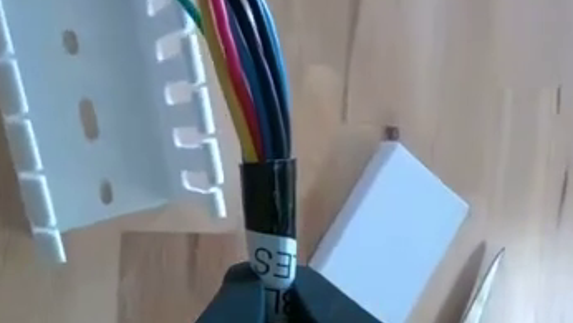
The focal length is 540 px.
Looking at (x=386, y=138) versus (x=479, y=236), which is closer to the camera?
(x=386, y=138)

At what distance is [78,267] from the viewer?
0.585 feet

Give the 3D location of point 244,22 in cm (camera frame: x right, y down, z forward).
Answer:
(-0.7, -2.3, 8.9)

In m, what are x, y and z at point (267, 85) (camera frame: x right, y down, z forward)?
(-0.003, -0.012, 0.090)

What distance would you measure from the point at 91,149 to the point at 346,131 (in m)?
0.105

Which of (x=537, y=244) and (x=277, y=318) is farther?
(x=537, y=244)

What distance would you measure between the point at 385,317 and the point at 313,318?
0.172 metres

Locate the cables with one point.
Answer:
(231, 37)

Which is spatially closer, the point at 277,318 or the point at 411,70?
the point at 277,318

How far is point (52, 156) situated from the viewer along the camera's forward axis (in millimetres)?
172

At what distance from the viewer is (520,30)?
0.902 ft

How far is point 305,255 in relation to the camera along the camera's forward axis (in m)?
0.223

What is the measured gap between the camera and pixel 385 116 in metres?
0.239

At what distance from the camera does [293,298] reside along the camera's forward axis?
0.288ft

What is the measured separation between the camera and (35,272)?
0.171 meters

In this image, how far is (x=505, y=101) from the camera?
0.274 m

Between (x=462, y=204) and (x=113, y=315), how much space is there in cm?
16.4

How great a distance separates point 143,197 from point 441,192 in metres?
0.135
